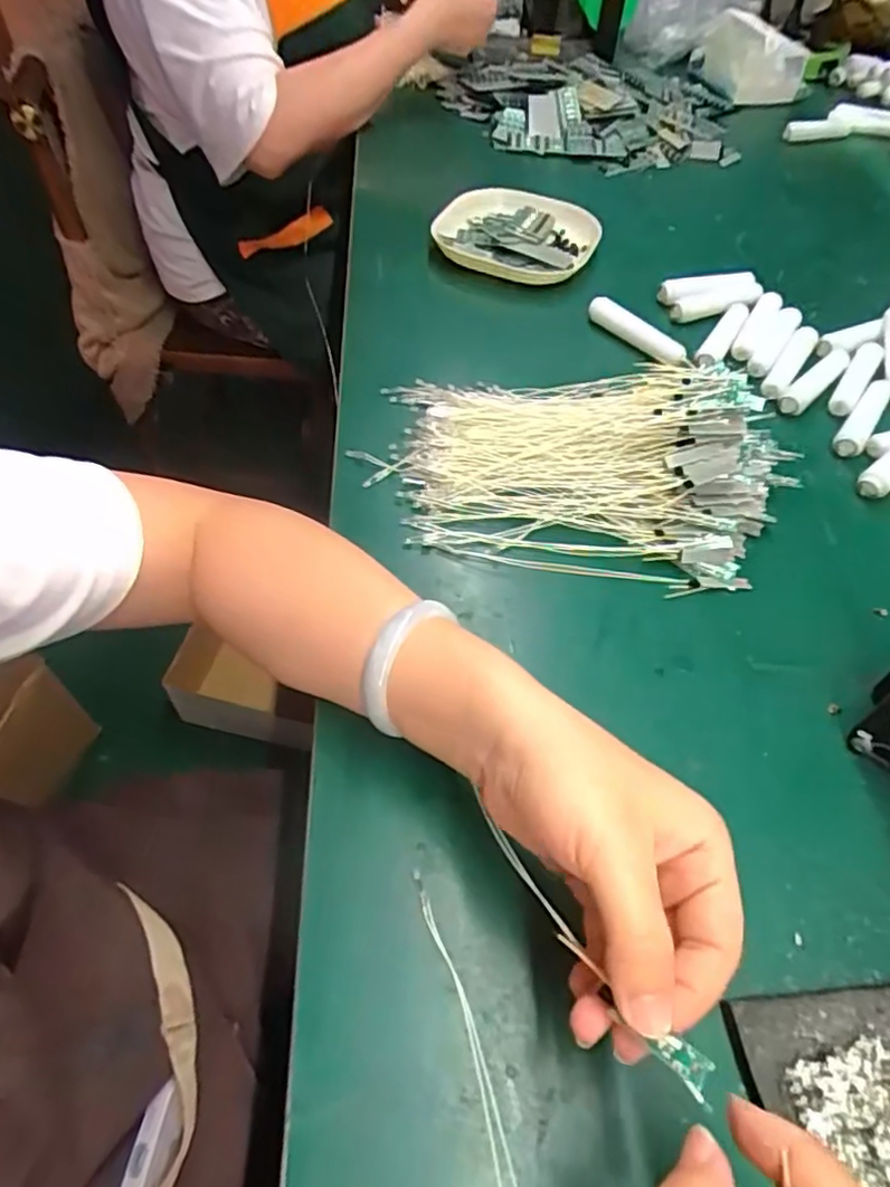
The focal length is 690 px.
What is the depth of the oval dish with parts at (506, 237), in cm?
63.8
